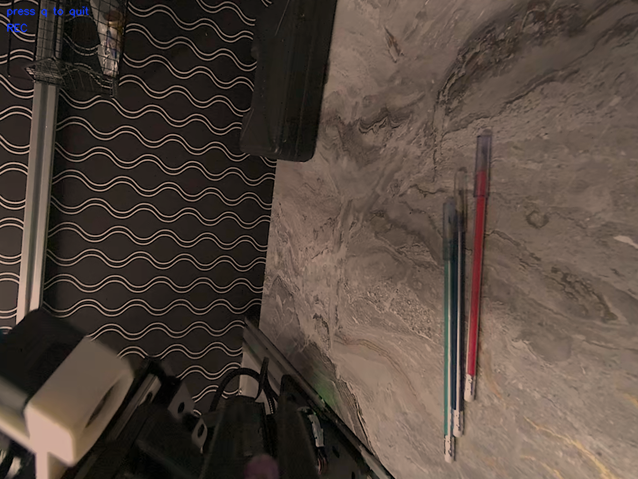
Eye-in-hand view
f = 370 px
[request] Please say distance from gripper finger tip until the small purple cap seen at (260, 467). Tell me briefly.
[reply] The fingertips are 2.0 cm from the small purple cap seen at (260, 467).
